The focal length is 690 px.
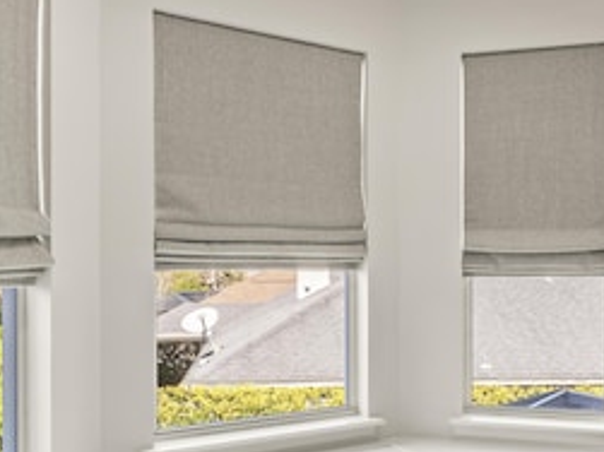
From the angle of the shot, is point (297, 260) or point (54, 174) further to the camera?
point (297, 260)

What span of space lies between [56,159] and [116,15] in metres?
0.64

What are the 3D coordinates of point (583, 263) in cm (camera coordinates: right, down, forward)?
(121, 17, 299)

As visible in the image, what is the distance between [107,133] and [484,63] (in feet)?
5.62

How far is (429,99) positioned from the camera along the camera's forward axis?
3156 millimetres

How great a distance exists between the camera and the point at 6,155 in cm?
199

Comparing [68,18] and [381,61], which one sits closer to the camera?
[68,18]

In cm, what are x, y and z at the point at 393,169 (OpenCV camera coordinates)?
(41, -25, 316)

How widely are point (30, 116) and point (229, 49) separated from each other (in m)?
0.90

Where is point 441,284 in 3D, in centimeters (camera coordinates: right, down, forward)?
(62, 27, 309)

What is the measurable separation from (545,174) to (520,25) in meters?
0.67

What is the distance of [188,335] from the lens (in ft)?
8.78

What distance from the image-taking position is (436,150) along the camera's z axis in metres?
3.14

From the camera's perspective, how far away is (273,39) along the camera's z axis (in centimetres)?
285

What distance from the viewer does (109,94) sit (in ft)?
8.13

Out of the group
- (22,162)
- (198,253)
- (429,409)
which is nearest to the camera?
(22,162)

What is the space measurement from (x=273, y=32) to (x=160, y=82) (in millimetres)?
534

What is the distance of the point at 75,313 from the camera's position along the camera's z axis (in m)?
2.26

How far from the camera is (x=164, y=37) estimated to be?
8.60ft

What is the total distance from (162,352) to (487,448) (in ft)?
4.75

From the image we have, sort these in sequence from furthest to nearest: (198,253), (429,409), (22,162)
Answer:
(429,409)
(198,253)
(22,162)

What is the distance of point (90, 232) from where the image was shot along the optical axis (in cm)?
236

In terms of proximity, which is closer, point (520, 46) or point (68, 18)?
point (68, 18)
